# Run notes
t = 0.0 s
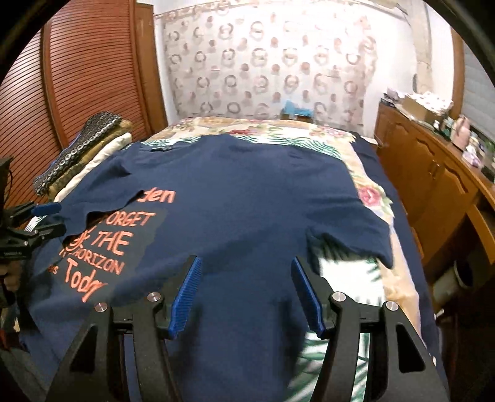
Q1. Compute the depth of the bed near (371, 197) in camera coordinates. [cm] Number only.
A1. 61.9

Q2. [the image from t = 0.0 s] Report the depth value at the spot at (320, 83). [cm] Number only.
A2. 144.4

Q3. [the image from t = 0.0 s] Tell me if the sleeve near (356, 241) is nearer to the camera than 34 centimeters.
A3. yep

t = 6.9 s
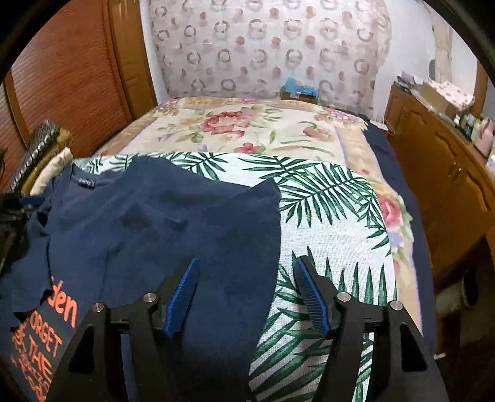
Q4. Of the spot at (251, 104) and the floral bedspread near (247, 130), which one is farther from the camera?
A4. spot at (251, 104)

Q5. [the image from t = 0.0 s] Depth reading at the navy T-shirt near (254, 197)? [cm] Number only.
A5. 23.0

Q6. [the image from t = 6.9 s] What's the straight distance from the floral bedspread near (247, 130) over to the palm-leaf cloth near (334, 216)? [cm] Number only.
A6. 72.4

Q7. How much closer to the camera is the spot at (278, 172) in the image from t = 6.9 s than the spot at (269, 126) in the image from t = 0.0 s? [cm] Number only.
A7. 99.8

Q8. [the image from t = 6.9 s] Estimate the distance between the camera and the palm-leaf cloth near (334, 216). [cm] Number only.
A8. 14.8

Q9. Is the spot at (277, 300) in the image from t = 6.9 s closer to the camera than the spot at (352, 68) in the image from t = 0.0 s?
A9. yep

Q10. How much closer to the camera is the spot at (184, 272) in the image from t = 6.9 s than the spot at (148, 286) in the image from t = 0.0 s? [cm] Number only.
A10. 5.5

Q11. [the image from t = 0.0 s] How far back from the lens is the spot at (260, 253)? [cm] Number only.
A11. 17.8

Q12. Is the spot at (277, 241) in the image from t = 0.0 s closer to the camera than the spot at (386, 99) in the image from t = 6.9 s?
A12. yep

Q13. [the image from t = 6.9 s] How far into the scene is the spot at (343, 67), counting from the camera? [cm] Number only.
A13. 112.7

